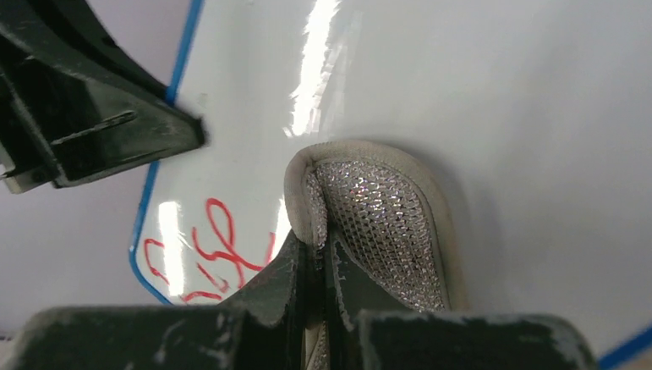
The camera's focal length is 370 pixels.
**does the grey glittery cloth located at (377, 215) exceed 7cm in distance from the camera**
Yes

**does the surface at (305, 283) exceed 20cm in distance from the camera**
No

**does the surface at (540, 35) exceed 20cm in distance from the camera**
No

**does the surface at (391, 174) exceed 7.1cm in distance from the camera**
Yes

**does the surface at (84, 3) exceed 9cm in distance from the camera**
Yes

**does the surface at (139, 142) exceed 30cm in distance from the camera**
No

